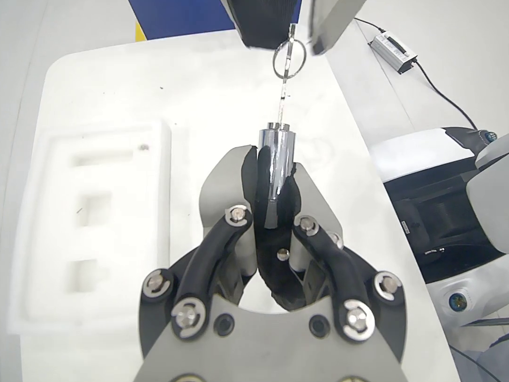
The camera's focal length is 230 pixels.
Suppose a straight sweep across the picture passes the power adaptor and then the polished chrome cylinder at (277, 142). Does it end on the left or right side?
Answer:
Left.
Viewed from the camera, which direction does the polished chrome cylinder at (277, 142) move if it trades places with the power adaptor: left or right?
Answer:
Right.
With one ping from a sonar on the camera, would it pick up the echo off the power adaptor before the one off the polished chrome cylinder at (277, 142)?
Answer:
No.
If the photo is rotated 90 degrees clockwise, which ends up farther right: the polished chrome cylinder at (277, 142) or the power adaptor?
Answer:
The power adaptor.
